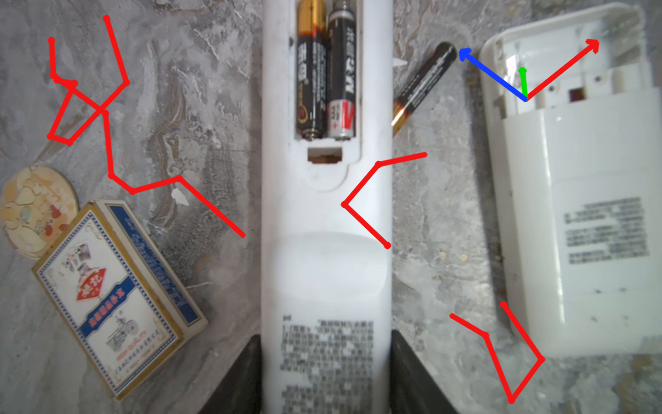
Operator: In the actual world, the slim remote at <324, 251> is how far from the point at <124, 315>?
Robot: 4.8 inches
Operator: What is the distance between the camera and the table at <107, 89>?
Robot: 5.7 inches
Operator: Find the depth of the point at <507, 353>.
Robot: 4.3 inches
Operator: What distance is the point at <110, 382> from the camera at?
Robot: 5.0 inches
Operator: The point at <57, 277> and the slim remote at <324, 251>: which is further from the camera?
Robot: The point at <57, 277>
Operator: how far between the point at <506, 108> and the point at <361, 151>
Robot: 2.6 inches
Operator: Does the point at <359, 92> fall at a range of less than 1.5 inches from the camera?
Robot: No
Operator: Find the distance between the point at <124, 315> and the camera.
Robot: 4.9 inches
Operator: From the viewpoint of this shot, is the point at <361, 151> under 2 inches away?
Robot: No
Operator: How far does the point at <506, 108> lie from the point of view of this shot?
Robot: 3.7 inches
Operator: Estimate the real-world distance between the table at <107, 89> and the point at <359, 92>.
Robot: 6.4 inches
